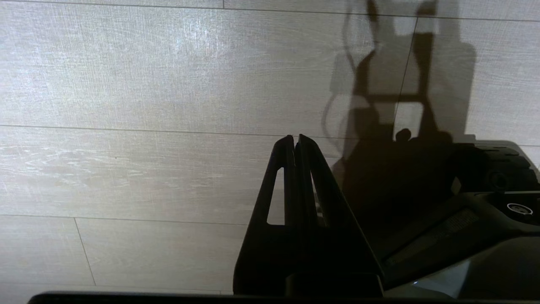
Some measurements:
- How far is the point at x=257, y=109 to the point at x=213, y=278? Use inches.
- about 16.2 inches
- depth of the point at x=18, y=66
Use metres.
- about 0.444 metres
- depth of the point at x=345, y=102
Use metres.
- about 0.454 metres
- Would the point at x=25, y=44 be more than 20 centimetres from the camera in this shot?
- yes
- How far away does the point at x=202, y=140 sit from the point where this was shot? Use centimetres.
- about 48.7 centimetres
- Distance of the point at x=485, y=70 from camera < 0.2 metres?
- no
